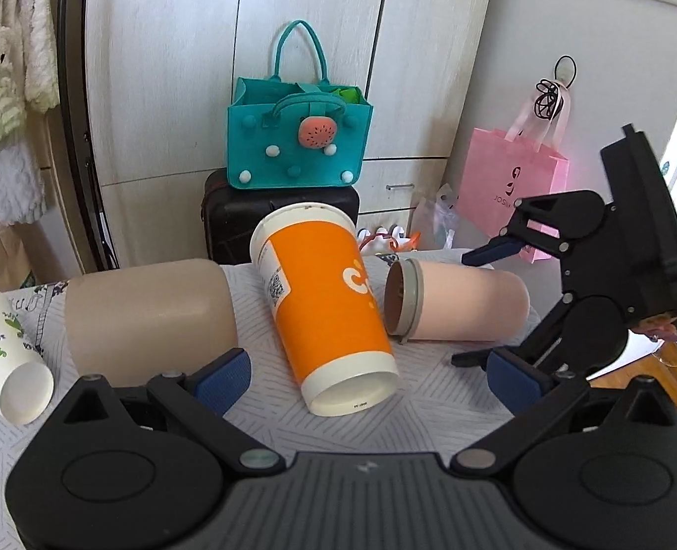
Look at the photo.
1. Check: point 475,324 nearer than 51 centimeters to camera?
Yes.
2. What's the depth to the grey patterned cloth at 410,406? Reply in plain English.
I'd estimate 24 centimeters.
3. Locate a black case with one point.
234,222
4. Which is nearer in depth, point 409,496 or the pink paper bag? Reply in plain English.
Pretty sure it's point 409,496.
